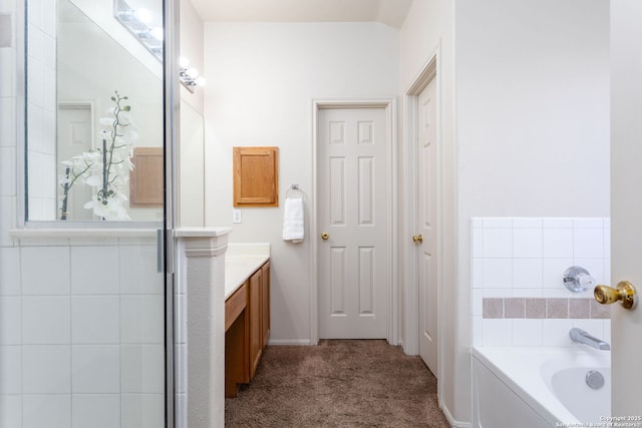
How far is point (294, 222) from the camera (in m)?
2.773
